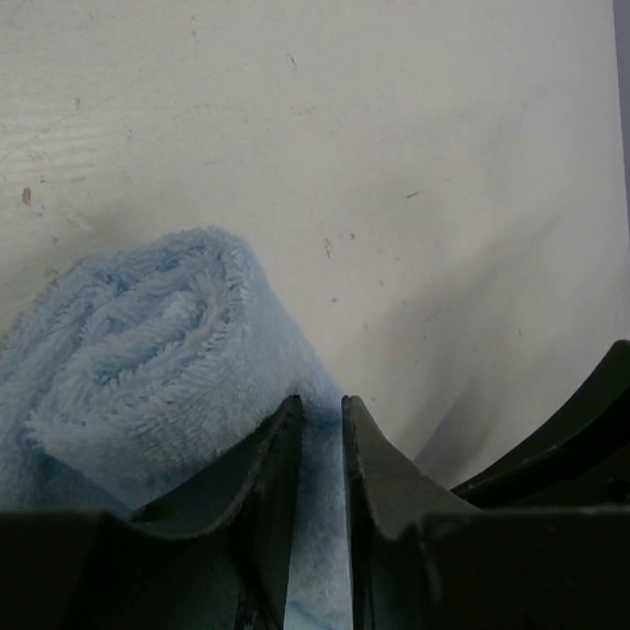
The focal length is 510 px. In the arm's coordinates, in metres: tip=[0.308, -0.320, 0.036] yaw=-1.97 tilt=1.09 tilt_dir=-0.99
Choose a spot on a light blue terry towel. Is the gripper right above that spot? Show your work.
Light blue terry towel: pixel (159, 353)
Spot straight below the gripper: (321, 403)
Offset right in the image ≈ -0.050 m
Offset up in the image ≈ 0.017 m
Image right, in the arm's axes = (cos(yaw), sin(yaw)) = (cos(-1.97), sin(-1.97)) = (-0.389, -0.921)
Image up, in the arm's axes = (-sin(yaw), cos(yaw)) = (0.921, -0.389)
Move = offset right × image right + offset up × image up = -0.050 × (-0.389, -0.921) + 0.017 × (0.921, -0.389) = (0.035, 0.039) m
Target = tip + move = (0.308, -0.320) + (0.035, 0.039) = (0.343, -0.281) m
Length of the move = √(0.035² + 0.039²) = 0.052 m
Lined up (within 0.02 m)? 0.052 ≥ 0.02, so no
